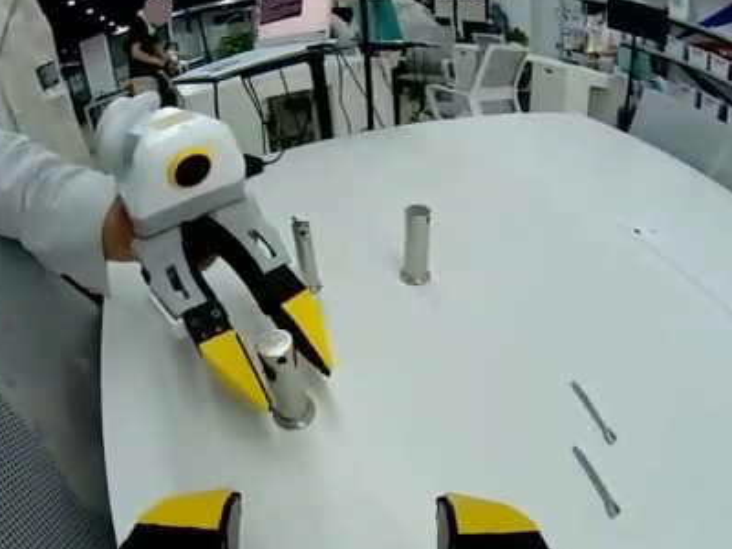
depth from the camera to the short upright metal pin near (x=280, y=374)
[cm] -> Maybe 19.8 cm.
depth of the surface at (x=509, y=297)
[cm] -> Maybe 30.8 cm.
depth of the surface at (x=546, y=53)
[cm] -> Maybe 398.7 cm.
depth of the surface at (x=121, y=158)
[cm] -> Maybe 18.7 cm.
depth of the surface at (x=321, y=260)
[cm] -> Maybe 35.9 cm.
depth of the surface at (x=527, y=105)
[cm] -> Maybe 338.9 cm.
